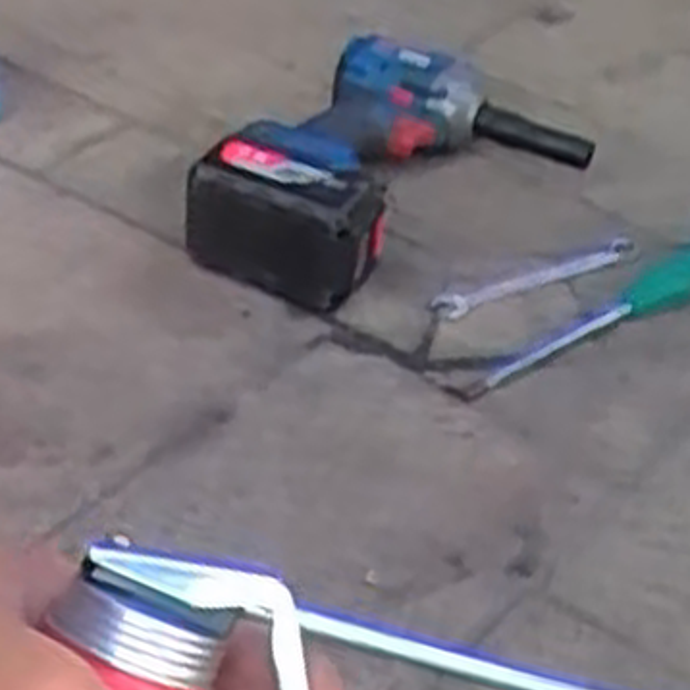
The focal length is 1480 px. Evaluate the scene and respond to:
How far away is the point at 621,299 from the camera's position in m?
0.90

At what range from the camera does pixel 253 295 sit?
90.6cm

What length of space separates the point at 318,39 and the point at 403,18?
0.338 feet

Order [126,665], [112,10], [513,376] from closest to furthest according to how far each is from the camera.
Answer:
[126,665] → [513,376] → [112,10]

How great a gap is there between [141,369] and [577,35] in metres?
0.53

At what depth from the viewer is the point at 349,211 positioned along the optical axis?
2.784 feet

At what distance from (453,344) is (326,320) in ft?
0.25

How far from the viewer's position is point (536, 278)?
92.1cm

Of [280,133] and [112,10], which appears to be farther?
[112,10]

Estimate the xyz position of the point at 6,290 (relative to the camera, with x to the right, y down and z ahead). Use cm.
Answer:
(-20.3, -3.3, 88.7)

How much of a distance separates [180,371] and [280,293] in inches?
3.70

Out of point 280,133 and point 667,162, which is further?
point 667,162

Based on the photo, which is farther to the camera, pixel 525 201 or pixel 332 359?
pixel 525 201

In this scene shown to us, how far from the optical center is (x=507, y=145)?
100.9cm

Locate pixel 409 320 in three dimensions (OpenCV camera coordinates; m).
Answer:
(0.039, -0.015, 0.895)

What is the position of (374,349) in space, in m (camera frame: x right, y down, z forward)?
(0.018, 0.003, 0.876)

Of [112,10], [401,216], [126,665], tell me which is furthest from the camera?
[112,10]

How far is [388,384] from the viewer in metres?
0.86

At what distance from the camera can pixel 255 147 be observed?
88.8 cm

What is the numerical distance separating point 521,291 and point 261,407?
0.19 m

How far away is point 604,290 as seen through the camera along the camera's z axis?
90.7 cm

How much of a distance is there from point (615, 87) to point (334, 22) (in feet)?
0.72

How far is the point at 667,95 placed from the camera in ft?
3.71
